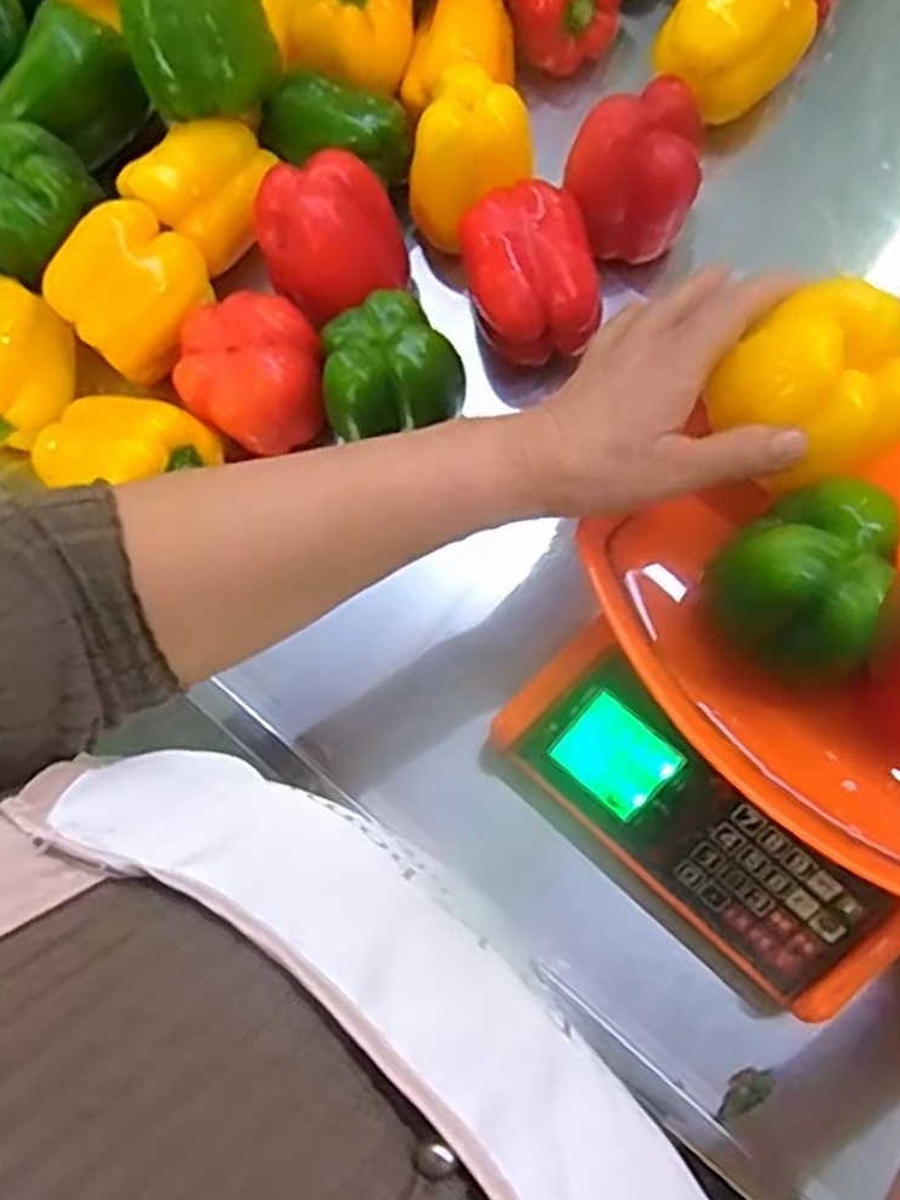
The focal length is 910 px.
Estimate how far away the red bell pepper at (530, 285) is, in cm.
55.2
